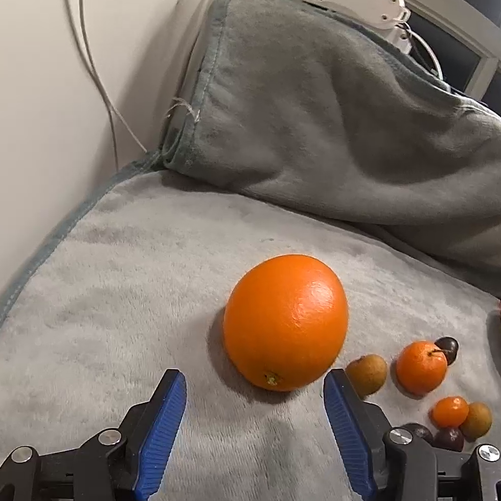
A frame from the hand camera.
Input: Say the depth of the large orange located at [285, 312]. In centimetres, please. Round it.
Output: 14 centimetres
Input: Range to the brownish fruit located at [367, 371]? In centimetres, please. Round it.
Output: 17 centimetres
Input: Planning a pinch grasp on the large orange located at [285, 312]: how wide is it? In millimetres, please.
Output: 61 millimetres
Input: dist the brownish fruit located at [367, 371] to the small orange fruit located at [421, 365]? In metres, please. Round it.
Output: 0.04 metres
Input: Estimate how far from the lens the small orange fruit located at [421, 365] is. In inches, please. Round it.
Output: 7 inches
